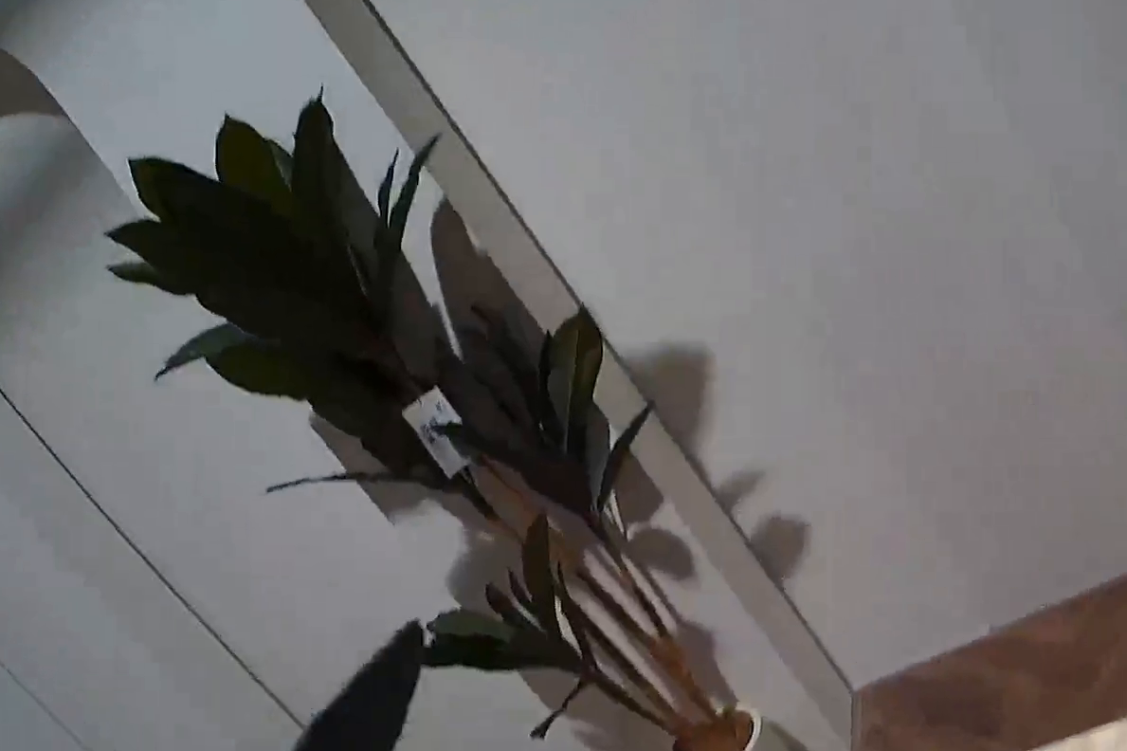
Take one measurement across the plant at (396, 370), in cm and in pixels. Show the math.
Physical span ~ 126.3 cm
Edges: (216, 168), (723, 739)
Span in pixels = sqrt((723 - 216)**2 + (739 - 168)**2) = 764 px
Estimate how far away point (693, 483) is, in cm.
175.6
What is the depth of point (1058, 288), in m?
1.527
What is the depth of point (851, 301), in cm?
159.9
